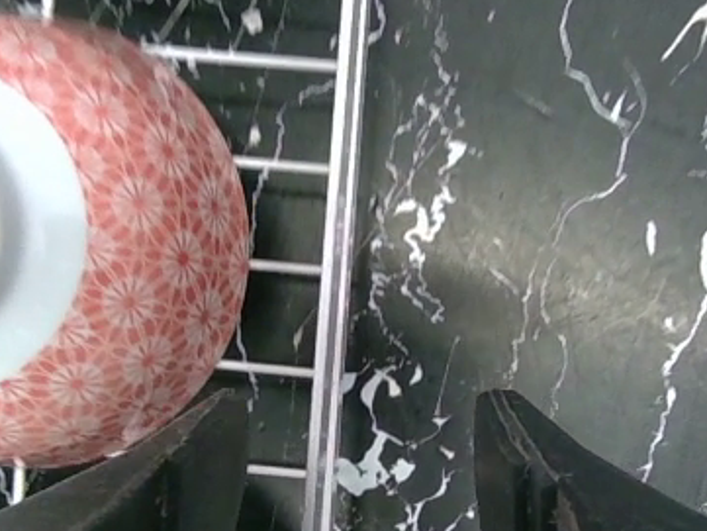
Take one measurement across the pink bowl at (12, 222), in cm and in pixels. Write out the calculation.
True size ≈ 9.7 cm
Opposite edges: (11, 16), (11, 459)
Apparent size = 459 - 16 = 443 px
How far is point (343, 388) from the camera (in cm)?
24.4
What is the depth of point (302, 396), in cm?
24.6
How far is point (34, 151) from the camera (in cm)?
15.2
